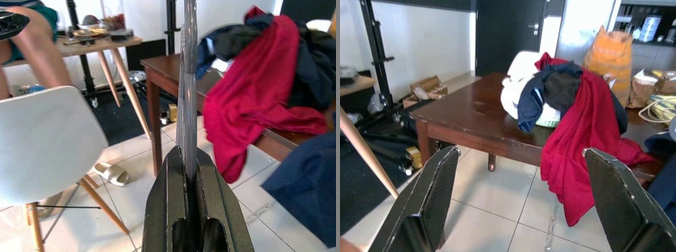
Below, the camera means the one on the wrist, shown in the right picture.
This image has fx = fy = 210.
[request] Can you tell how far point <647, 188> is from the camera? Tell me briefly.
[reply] The z-distance from the camera to point <647, 188> is 48 cm.
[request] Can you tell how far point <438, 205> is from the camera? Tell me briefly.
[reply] The z-distance from the camera to point <438, 205> is 8 cm.
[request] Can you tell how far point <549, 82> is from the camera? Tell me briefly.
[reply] The z-distance from the camera to point <549, 82> is 55 cm.
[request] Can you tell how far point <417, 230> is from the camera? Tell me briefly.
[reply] The z-distance from the camera to point <417, 230> is 7 cm.
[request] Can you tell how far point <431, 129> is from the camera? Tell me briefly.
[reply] The z-distance from the camera to point <431, 129> is 69 cm.
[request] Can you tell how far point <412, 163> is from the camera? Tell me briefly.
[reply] The z-distance from the camera to point <412, 163> is 143 cm.
